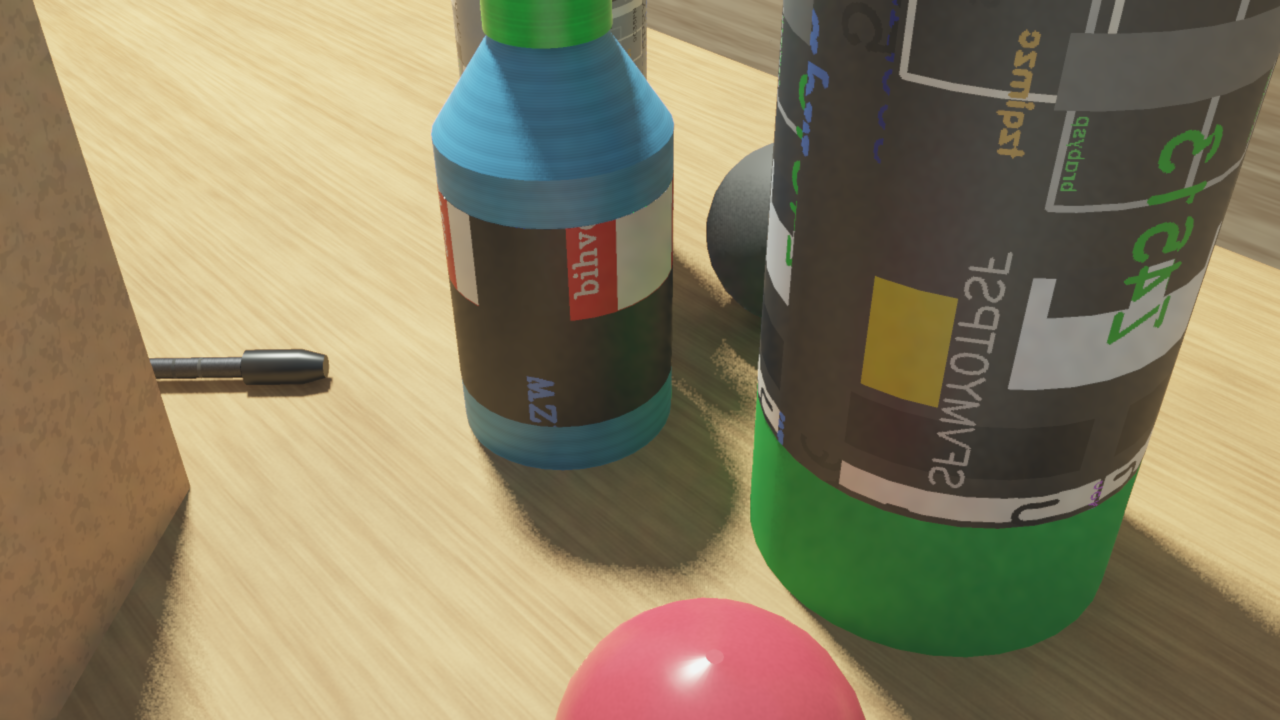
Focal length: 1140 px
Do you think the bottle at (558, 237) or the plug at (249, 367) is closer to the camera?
bottle
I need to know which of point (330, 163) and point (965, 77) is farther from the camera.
point (330, 163)
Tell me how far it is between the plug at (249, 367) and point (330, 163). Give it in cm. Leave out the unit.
14.8
